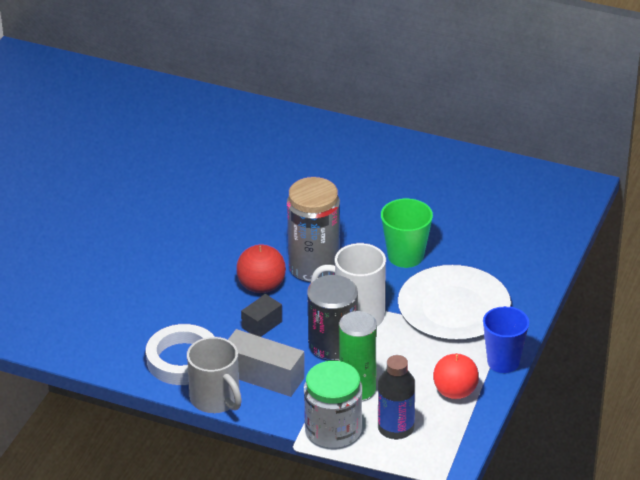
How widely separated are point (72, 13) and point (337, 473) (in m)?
1.096

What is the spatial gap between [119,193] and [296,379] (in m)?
0.554

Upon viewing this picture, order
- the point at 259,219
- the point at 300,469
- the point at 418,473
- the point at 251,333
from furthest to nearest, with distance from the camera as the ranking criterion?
the point at 300,469 > the point at 259,219 > the point at 251,333 > the point at 418,473

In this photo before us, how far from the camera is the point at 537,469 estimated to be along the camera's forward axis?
12.610ft

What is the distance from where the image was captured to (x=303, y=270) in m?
3.138

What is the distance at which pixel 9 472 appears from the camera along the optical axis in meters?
4.081

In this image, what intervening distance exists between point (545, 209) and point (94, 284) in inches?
29.08

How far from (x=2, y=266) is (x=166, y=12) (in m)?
0.591

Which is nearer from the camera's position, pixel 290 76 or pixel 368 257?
pixel 368 257

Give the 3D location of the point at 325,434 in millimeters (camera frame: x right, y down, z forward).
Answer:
(8, 273, 2852)

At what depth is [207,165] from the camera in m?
3.391

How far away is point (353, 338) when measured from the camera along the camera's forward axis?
2.866 m

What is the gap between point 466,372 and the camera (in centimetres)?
291.2

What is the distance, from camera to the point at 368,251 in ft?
10.024

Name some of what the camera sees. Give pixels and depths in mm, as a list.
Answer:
- block (268, 363): 2936 mm

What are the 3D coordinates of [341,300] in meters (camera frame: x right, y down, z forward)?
(0.031, 0.088, 2.952)

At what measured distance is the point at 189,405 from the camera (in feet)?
9.664

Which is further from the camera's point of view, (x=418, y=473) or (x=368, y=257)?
(x=368, y=257)
